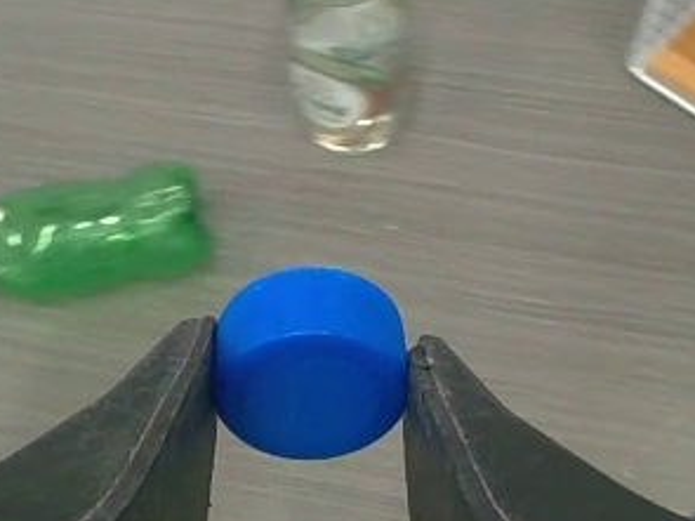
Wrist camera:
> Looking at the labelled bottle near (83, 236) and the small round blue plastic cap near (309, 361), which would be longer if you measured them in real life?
the labelled bottle
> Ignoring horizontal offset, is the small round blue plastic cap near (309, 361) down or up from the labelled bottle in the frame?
down
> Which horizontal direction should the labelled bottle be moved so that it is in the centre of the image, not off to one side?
right
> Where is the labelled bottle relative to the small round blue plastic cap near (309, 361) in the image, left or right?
left
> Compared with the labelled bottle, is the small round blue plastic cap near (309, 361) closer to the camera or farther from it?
closer
